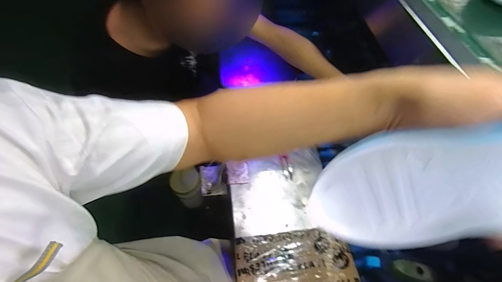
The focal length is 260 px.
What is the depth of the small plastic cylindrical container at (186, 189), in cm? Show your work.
Opposite edges: (182, 169), (191, 208)
Actual size ≈ 10.8 cm
Size in the image = √((191 − 182)² + (208 − 169)²) = 40 px
Depth = focal length × actual size ÷ size in the image = 260 × 10.8 ÷ 40 = 70.2 cm
